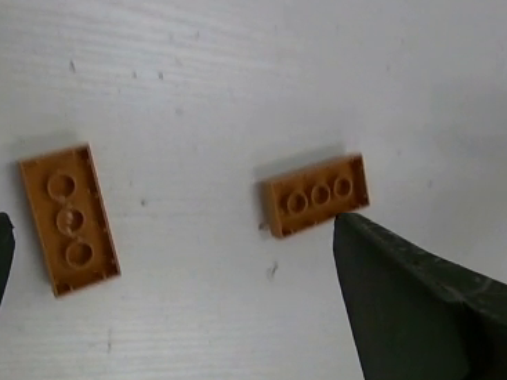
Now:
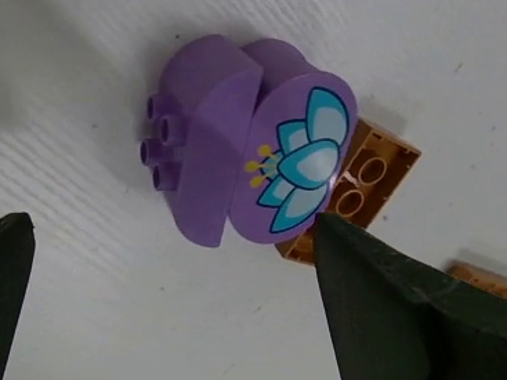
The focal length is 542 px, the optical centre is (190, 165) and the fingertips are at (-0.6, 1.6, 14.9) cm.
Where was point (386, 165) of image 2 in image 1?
[71, 172]
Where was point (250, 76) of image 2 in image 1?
out of view
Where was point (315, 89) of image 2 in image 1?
out of view
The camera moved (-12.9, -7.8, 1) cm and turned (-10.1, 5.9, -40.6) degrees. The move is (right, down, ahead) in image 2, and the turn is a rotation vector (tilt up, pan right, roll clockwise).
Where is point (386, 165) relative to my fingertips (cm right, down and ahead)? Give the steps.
Same point in image 1: (71, 172)
Lens distortion: small
Without the rotation = (71, 172) rotated by (10.1, -5.9, 40.6) degrees = (71, -21)
Disparity in x = 71 - 386 = -315 px
Pixels from centre = 71 - 190 = -119 px
Depth = (focal length * move right - pixels from centre * move ahead) / disparity = (542 * (-12.9) - (-119) * 1) / (-315) = (-6991.8 - (-119)) / (-315) = -6872.8 / (-315) = 21.8 cm
Right of the camera = (x - centre x) * depth / focal length = (386 - 190) * 21.8 / 542 = 7.9 cm
Down from the camera = (y - centre y) * depth / focal length = (165 - 165) * 21.8 / 542 = 0.0 cm
Offset = (right, down, depth) - fingertips = (7.9, 0.0, 21.8) - (-0.6, 1.6, 14.9) = (8.5, -1.6, 6.9) cm
Would closing now pinch that exact spot? no
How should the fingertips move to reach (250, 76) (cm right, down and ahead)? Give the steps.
Same point in image 1: out of view, so can't triangulate
Depth: about 15.2 cm
Right of the camera = (x - centre x) * depth / focal length = (250 - 190) * 15.2 / 542 = 1.7 cm
Down from the camera = (y - centre y) * depth / focal length = (76 - 165) * 15.2 / 542 = -2.5 cm
Offset = (right, down, depth) - fingertips = (1.7, -2.5, 15.2) - (-0.6, 1.6, 14.9) = (2.3, -4.1, 0.3) cm
Would closing now pinch that exact spot? no
